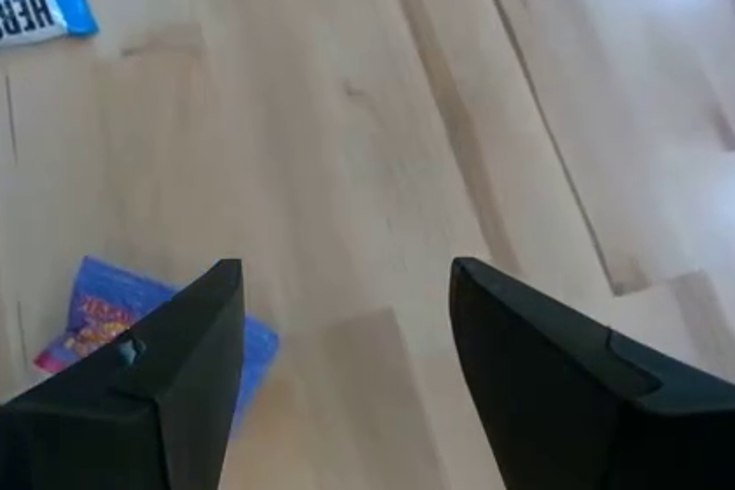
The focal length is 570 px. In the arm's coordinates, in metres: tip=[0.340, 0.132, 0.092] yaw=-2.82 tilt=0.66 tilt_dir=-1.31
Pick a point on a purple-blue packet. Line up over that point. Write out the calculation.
Purple-blue packet: at (114, 294)
Spot straight below the gripper: (325, 328)
Error right in the image ≈ -0.072 m
Error up in the image ≈ 0.009 m
Image right, in the arm's axes = (cos(yaw), sin(yaw)) = (cos(-2.82), sin(-2.82)) = (-0.949, -0.316)
Image up, in the arm's axes = (-sin(yaw), cos(yaw)) = (0.316, -0.949)
Move = error right · image right + error up · image up = -0.072 · (-0.949, -0.316) + 0.009 · (0.316, -0.949) = (0.071, 0.014) m
Target = tip + move = (0.340, 0.132) + (0.071, 0.014) = (0.411, 0.146) m
Length of the move = √(0.071² + 0.014²) = 0.072 m
Lined up before the move (within 0.02 m)? 0.072 ≥ 0.02, so no
